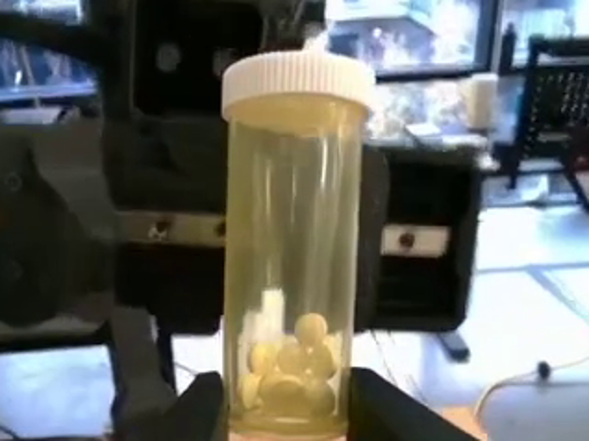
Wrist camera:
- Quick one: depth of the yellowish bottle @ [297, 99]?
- 4.0 in.
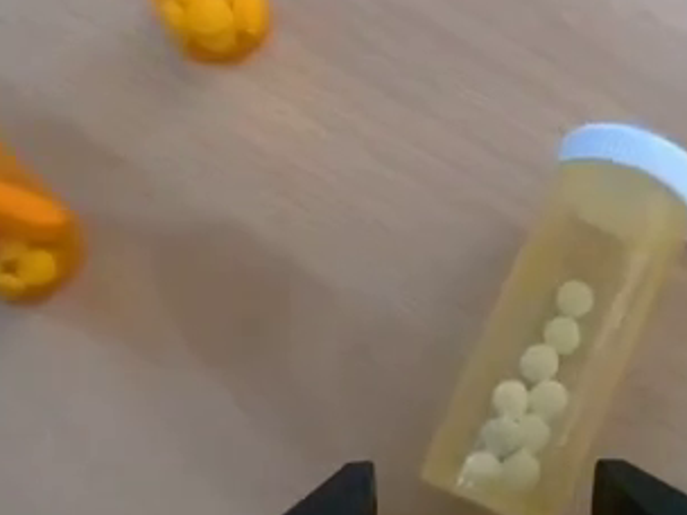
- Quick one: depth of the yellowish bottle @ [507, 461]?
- 4.3 in.
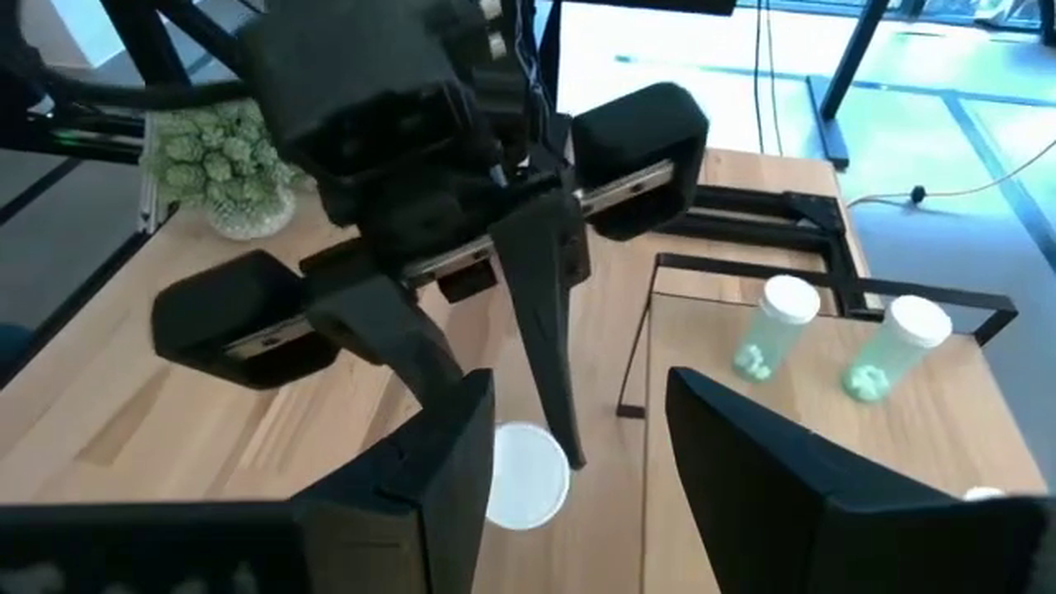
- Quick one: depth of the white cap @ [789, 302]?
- 10.1 in.
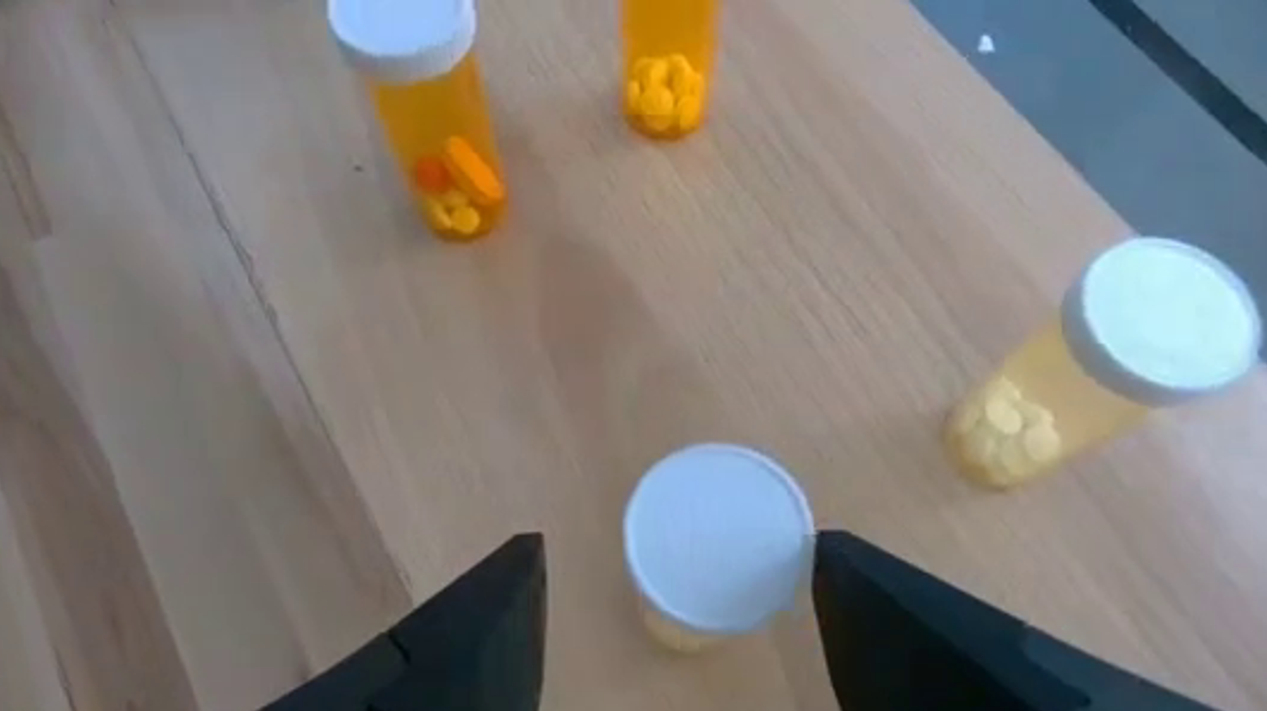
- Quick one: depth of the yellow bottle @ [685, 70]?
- 7.5 in.
